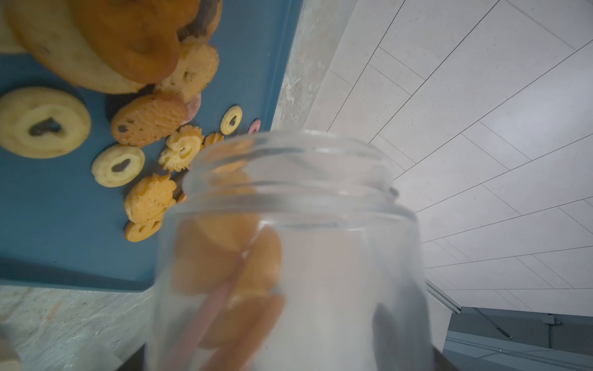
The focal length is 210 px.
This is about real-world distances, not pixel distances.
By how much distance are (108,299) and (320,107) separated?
57.7 centimetres

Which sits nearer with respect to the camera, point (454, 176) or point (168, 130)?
point (168, 130)

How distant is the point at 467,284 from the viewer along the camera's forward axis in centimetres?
81.2

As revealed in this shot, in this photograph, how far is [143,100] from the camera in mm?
112

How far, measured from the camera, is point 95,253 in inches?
6.41

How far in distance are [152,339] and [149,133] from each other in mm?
108

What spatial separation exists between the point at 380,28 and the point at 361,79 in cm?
9.7

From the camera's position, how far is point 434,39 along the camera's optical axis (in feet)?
1.24

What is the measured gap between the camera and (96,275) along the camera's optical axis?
0.18 metres

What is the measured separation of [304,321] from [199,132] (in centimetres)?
16.9

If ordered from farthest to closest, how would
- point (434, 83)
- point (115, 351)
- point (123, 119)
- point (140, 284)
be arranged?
point (434, 83)
point (115, 351)
point (140, 284)
point (123, 119)

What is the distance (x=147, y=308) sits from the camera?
35.7 centimetres

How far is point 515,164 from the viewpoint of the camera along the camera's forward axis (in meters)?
0.45

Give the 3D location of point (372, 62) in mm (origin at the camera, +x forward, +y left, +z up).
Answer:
(452, -185, 270)

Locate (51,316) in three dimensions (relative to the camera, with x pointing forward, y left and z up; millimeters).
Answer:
(168, 193, -93)

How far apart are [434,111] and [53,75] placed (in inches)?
22.53

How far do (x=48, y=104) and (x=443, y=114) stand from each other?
1.917ft

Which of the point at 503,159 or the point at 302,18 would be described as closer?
the point at 302,18

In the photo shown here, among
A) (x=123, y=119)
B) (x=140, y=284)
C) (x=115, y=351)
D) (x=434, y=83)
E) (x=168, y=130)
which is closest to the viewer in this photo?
(x=123, y=119)

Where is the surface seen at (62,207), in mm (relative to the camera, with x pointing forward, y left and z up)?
(117, 127, -7)

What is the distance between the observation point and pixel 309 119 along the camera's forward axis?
2.108ft

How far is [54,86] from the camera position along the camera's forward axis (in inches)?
3.37

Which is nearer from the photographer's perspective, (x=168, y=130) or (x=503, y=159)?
(x=168, y=130)
